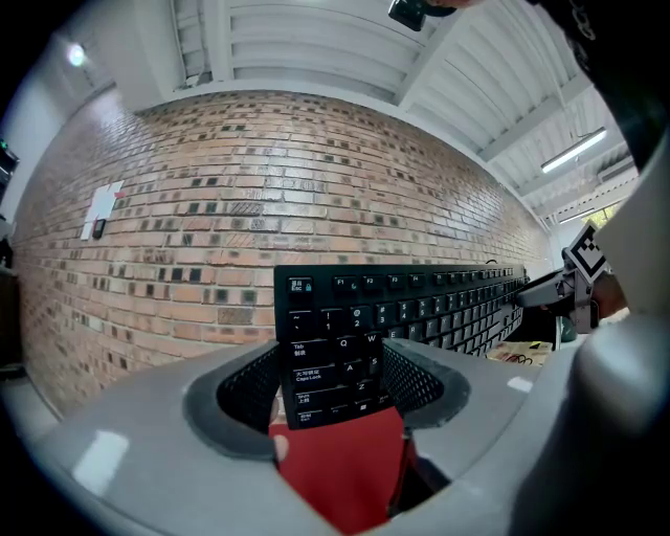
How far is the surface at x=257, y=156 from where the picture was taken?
55.3 centimeters
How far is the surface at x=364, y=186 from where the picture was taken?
65.6 centimeters
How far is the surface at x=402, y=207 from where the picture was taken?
68.8 centimeters
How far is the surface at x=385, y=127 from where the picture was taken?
84.1 centimeters
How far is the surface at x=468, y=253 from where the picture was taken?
76.9 centimeters
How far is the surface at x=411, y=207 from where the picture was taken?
70.7 centimeters
